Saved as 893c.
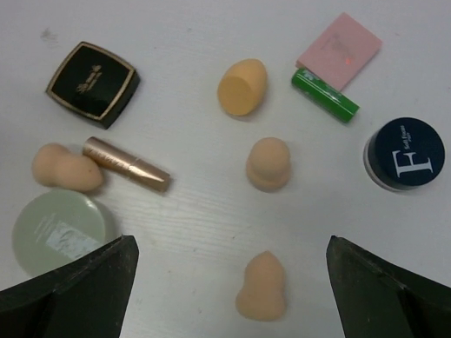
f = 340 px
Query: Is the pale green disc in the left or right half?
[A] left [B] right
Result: A
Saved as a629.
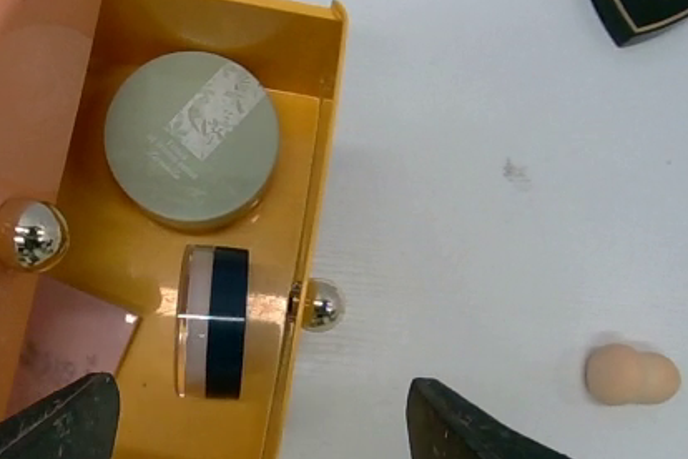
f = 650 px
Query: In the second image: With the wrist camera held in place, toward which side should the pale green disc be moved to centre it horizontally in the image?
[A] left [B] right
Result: B
